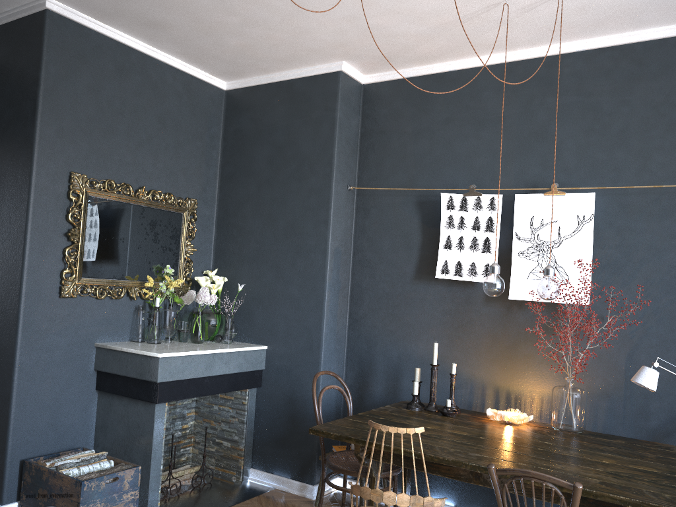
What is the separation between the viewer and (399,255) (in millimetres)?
4086

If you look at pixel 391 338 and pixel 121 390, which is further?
pixel 391 338

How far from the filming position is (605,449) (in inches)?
112

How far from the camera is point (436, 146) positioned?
4.00 m

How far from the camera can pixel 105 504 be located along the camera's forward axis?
3.18 meters

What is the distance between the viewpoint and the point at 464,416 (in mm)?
3417

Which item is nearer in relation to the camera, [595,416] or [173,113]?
[595,416]

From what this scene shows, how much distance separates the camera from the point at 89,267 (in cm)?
369

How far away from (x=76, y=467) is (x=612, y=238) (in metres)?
3.29

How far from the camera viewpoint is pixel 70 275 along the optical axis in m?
3.61

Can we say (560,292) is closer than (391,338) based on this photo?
Yes

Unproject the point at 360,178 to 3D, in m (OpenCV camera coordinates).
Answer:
(0.16, -0.62, 4.31)

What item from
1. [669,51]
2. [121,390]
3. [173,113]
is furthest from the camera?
[173,113]

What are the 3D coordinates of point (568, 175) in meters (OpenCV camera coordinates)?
(1.39, -0.53, 3.52)

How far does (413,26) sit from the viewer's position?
11.4ft

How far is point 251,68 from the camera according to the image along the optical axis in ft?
14.2

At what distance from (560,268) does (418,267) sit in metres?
0.95

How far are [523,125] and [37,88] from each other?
294 centimetres

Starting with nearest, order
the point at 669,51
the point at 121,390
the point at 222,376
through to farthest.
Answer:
the point at 669,51 < the point at 121,390 < the point at 222,376

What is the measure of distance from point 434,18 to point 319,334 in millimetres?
2124

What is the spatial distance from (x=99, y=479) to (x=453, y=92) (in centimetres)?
321

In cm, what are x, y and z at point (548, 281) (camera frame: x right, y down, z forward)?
(104, 9, 289)

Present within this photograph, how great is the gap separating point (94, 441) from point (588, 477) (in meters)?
2.96
